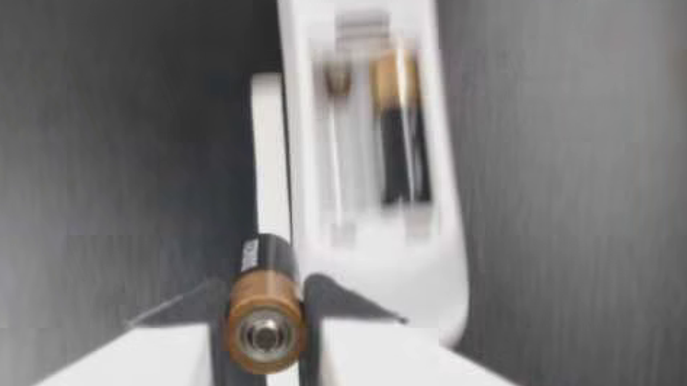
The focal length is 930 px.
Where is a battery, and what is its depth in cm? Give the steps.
Pixel: (395, 80)
Edges: (378, 128), (423, 123)
Span in pixels = √((423 - 378)² + (128 - 123)²) = 45 px
Real span ≈ 1.2 cm
Depth = focal length × real span / span in pixels = 930 × 1.2 / 45 = 24.8 cm
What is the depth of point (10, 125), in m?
0.293
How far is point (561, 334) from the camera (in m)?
0.261
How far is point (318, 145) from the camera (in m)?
0.265
